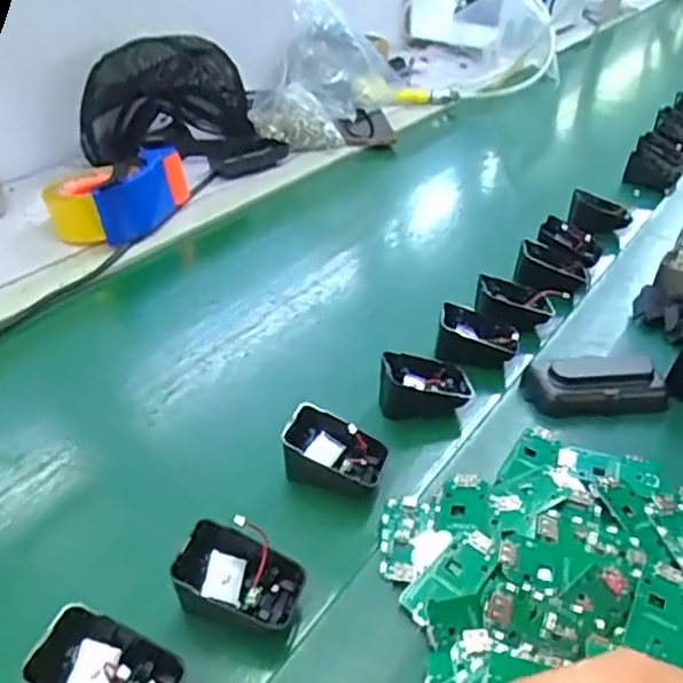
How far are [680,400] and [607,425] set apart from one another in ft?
0.26

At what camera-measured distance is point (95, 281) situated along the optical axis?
0.68m

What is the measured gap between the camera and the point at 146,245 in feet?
2.43

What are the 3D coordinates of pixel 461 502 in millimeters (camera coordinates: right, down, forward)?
(76, 102, 437)

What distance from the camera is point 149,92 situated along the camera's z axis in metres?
0.97

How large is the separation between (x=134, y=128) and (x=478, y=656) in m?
0.88

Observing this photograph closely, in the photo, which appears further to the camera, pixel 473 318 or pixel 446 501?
pixel 473 318

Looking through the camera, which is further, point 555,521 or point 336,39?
point 336,39

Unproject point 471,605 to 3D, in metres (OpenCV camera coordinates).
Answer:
(0.070, 0.143, 0.373)

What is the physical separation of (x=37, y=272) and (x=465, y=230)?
687 mm

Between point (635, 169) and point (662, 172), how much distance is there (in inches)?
1.46

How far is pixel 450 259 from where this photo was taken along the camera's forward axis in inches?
45.89

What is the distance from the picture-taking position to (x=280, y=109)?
3.214 ft

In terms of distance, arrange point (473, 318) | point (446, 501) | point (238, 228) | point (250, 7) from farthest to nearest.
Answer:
point (250, 7), point (238, 228), point (473, 318), point (446, 501)

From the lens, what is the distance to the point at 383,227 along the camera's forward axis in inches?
44.66

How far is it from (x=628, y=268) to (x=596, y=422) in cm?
25.7

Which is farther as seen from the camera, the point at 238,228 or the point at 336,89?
the point at 336,89

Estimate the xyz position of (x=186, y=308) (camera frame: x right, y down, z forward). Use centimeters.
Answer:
(-17.1, -3.6, 76.0)

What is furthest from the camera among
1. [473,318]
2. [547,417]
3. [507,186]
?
[507,186]

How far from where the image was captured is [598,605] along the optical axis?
37.5 centimetres

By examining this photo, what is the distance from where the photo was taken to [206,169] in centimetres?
90.9

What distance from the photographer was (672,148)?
935 mm

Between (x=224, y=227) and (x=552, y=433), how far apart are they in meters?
0.47
